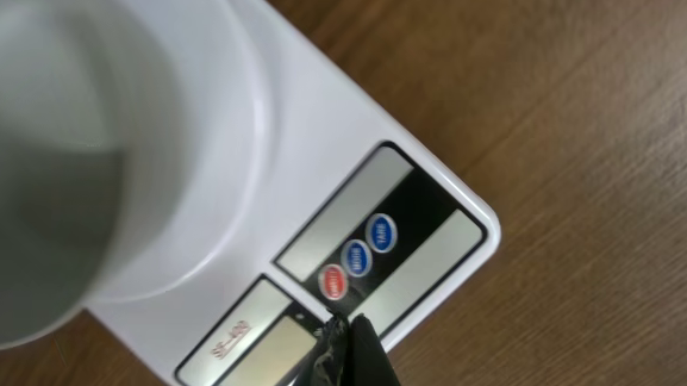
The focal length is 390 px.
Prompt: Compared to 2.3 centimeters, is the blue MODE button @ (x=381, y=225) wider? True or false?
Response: False.

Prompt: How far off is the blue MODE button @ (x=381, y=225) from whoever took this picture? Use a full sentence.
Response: The blue MODE button @ (x=381, y=225) lies at roughly 15.0 centimeters from the camera.

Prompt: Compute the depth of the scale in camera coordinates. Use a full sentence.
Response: The scale has a depth from the camera of 15.2 centimeters.

